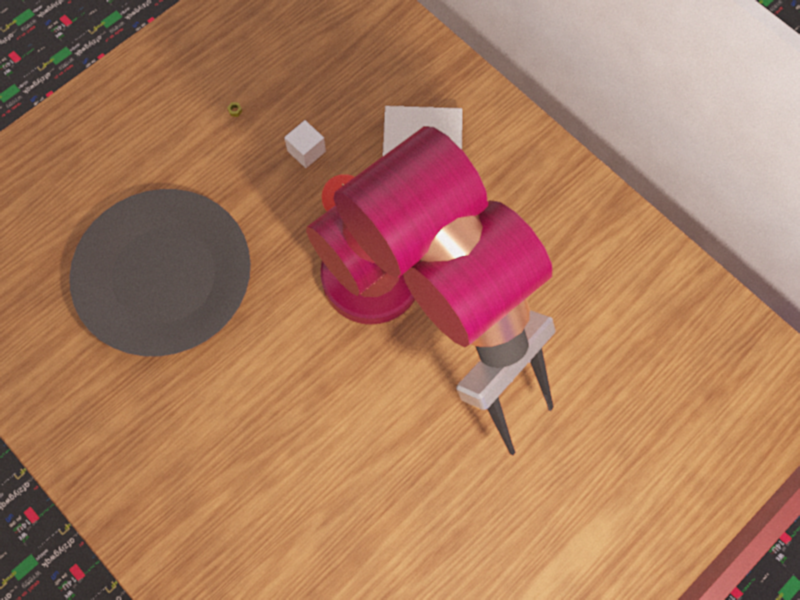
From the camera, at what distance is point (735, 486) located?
4.092 feet

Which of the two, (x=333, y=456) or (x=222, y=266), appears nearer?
(x=333, y=456)

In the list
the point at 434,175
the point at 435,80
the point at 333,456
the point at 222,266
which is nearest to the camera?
the point at 434,175

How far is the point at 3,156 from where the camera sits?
4.642ft

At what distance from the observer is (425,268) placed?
0.951 metres

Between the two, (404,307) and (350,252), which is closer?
(350,252)

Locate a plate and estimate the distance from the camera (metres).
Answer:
(160, 272), 1.346 metres

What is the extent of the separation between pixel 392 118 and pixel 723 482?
0.703 meters

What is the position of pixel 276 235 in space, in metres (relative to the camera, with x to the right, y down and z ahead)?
(-0.183, -0.095, 1.371)

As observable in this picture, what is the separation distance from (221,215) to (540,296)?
0.480 meters

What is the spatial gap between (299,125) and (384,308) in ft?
1.034

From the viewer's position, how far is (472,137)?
1.428m

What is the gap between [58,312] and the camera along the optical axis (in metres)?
1.330

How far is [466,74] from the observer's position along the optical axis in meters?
1.466

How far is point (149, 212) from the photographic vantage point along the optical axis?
1.370 meters

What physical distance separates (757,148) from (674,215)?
298 mm

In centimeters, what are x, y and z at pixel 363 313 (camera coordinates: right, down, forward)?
(-5.1, 1.9, 129.3)

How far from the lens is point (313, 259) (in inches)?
53.47
